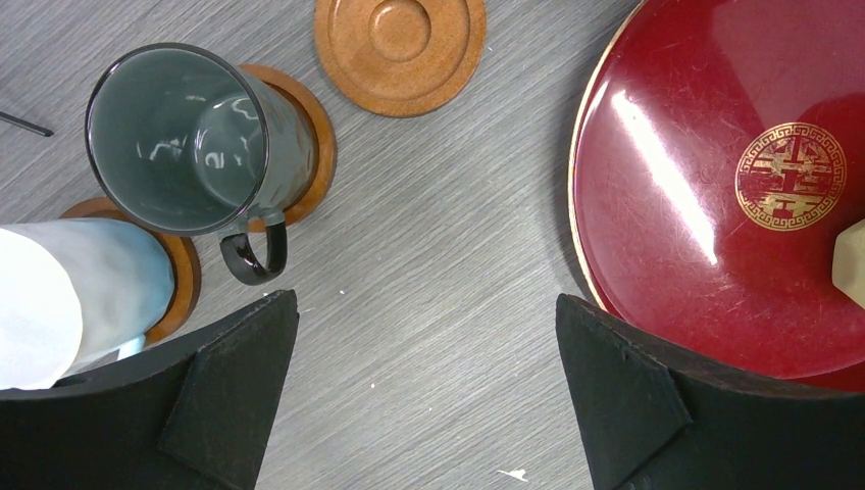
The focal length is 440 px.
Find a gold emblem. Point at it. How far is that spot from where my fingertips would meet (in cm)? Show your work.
Where the fingertips would meet: at (424, 301), depth ≈ 14.9 cm
Gold emblem: at (791, 170), depth ≈ 28.5 cm
Forward = object depth - fingertip depth = 28.5 - 14.9 = 13.6 cm
Right of the fingertips ≈ 23.7 cm
Down from the fingertips ≈ -6.8 cm
Distance = √(forward² + right² + down²) = √(13.6² + 23.7² + (-6.8)²) = 28.2 cm
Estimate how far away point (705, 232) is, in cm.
29.3
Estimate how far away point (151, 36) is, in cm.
29.3
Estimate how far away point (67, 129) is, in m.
0.30
